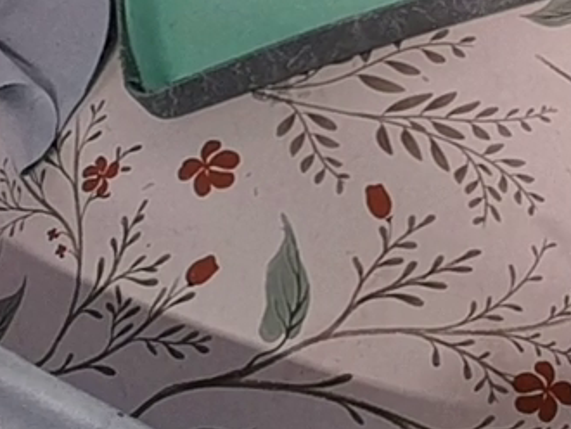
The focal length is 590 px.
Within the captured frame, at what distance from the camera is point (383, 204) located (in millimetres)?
148

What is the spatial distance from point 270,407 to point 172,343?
31 mm

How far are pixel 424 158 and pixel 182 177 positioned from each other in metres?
0.067

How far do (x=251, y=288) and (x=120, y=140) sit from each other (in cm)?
6.4

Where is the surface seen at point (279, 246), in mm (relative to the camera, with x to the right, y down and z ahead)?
(-2, 8, 151)

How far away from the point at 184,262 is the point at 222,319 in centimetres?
1.9

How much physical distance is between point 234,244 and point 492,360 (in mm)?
71

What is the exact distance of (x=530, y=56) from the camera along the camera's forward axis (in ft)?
0.499

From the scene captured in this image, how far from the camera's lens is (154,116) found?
0.174 m

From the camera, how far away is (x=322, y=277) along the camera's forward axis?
0.145 m

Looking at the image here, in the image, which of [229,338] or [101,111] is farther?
[101,111]

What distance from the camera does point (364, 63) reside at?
16.3 centimetres

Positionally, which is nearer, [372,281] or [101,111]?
[372,281]

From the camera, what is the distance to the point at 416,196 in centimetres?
14.7

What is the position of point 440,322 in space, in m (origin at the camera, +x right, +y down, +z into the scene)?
(0.036, 0.026, 0.135)

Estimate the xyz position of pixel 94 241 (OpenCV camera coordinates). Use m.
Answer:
(-0.055, 0.008, 0.165)

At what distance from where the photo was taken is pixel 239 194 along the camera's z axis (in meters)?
0.159

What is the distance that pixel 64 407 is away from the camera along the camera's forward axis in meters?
0.139

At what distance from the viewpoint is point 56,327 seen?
158 millimetres

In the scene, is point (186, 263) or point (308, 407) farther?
point (186, 263)

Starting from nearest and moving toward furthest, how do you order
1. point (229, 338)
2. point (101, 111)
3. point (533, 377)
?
point (533, 377) < point (229, 338) < point (101, 111)

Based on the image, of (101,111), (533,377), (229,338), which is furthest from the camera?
(101,111)

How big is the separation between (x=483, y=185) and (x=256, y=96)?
0.226 ft
